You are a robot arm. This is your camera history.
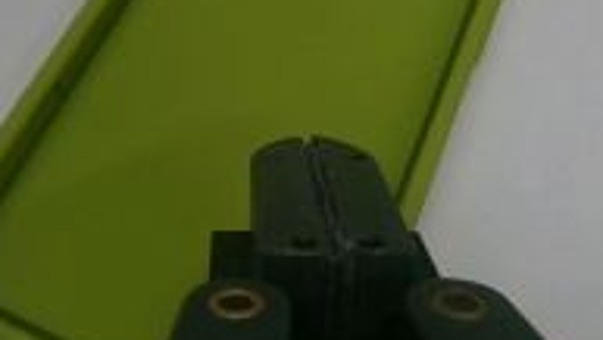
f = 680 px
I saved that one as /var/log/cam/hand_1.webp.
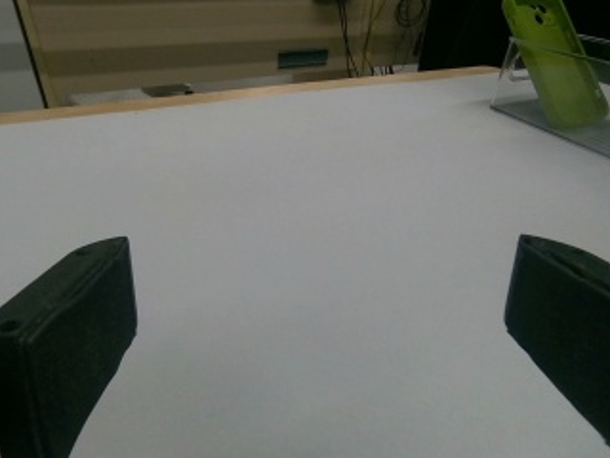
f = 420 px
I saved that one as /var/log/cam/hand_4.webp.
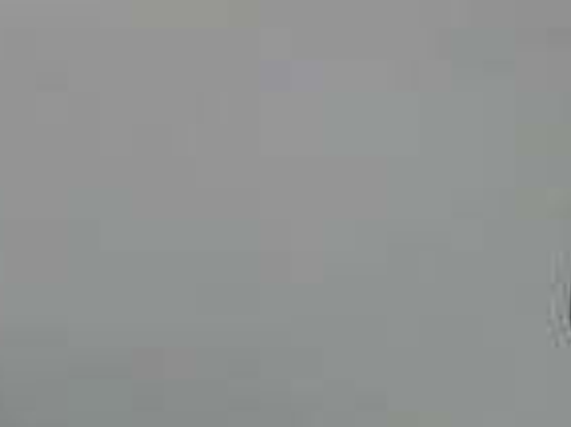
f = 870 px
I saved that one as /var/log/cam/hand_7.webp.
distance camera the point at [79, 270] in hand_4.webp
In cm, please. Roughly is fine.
around 7 centimeters
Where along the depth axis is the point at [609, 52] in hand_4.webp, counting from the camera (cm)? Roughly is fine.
around 43 centimeters
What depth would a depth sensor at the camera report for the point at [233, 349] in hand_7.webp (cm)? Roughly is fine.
around 21 centimeters
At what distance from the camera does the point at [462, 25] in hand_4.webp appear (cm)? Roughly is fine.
around 146 centimeters
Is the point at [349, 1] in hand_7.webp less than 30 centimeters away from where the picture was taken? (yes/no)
no
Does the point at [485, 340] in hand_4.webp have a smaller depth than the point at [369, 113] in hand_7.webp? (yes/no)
yes
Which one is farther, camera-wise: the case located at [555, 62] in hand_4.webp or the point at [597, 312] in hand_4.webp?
the case located at [555, 62] in hand_4.webp
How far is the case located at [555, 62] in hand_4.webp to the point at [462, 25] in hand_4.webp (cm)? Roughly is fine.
around 123 centimeters
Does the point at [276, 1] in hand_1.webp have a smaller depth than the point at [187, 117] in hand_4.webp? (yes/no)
yes
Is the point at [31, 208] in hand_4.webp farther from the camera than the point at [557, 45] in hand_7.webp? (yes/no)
no
